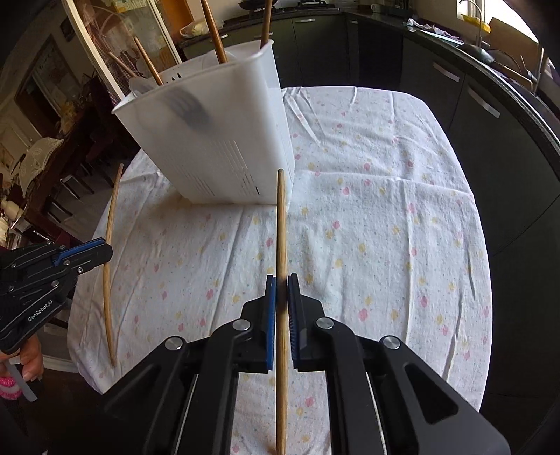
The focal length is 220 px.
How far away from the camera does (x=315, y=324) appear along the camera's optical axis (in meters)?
0.082

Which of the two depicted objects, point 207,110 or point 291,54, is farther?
point 291,54

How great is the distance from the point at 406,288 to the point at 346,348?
135 mm

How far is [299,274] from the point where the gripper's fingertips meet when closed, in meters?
0.069

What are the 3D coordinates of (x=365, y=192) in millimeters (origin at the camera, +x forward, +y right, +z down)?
(219, 95, -42)

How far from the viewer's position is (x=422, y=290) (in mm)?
161

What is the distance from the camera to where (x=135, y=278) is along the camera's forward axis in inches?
9.03

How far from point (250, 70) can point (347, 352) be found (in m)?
0.150

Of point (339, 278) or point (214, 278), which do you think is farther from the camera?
point (214, 278)

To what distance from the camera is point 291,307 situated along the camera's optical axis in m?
0.097

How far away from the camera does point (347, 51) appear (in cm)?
120.4

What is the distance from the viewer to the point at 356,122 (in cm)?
28.0

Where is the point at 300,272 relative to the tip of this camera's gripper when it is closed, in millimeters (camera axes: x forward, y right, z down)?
(67, 19, 1)

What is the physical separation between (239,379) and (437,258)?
0.723 ft

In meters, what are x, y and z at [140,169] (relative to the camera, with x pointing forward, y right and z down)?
(0.344, -0.266, -0.119)

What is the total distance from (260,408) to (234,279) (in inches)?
5.04

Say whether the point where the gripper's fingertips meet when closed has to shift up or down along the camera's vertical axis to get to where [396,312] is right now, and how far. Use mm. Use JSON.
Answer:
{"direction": "down", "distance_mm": 34}

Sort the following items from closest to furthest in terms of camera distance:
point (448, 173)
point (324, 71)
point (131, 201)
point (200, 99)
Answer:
point (200, 99), point (448, 173), point (131, 201), point (324, 71)

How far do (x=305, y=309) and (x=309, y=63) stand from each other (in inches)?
74.12

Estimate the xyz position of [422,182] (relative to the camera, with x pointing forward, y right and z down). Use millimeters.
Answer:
(212, 173, -59)

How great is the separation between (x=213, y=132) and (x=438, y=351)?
268mm

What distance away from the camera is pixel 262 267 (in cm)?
20.6

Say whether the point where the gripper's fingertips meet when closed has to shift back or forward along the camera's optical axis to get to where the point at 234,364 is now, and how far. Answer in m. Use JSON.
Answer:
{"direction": "back", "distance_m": 0.064}

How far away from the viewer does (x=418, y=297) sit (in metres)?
0.159

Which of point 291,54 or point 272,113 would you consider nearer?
point 272,113

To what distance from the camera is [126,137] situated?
1.323 m

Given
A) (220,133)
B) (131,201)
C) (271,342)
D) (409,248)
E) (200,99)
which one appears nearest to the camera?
(271,342)
